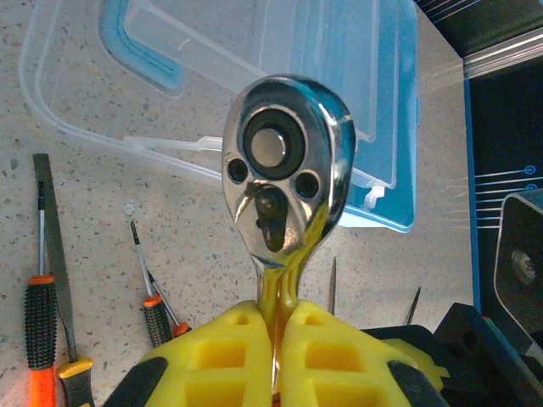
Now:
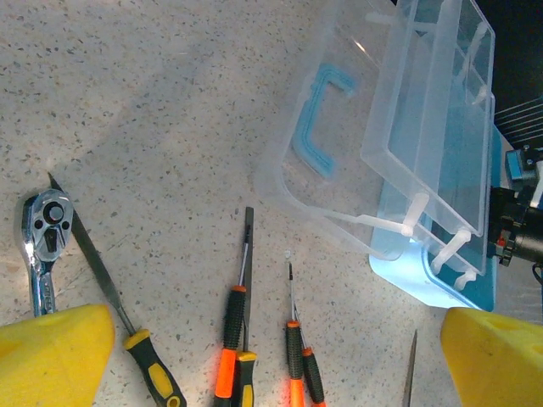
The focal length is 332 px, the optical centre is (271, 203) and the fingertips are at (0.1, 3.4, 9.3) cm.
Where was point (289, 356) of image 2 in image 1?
[153, 342]
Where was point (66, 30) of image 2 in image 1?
out of view
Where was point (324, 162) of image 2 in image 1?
[165, 67]
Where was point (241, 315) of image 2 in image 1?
[52, 317]
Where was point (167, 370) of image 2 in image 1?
out of view
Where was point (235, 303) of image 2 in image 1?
[37, 302]
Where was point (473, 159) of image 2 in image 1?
[363, 32]
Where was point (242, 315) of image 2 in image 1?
[54, 315]
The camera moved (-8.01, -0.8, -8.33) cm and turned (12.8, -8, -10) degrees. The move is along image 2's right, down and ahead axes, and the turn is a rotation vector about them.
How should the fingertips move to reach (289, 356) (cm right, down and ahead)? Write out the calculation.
Match in image 1: (153, 342)
Lens distortion: small
Corrected for the turn = (153, 342) rotated by (-12.8, 8, 10) degrees = (162, 408)
Disparity in x = 162 - 289 = -127 px
Pixels from centre = 162 - 271 = -109 px
Depth = (focal length · move right - pixels from centre · move ahead) / disparity = (332 · (-8.01) - (-109) · (-8.33)) / (-127) = (-2659.32 - 907.97) / (-127) = -3567.29 / (-127) = 28.1 cm
Right of the camera ≈ 1.6 cm
Down from the camera ≈ 13.1 cm
From the fingertips = (right, down, depth) - fingertips = (1.6, 13.1, 28.1) - (0.1, 3.4, 9.3) = (1.5, 9.7, 18.8) cm
Between the fingers? no
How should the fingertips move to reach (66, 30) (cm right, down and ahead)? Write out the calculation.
Match in image 1: out of view, so can't triangulate
Estimated depth ≈ 22.1 cm
Right of the camera ≈ -13.9 cm
Down from the camera ≈ -11.7 cm
From the fingertips = (right, down, depth) - fingertips = (-13.9, -11.7, 22.1) - (0.1, 3.4, 9.3) = (-14.0, -15.1, 12.8) cm
Between the fingers? no
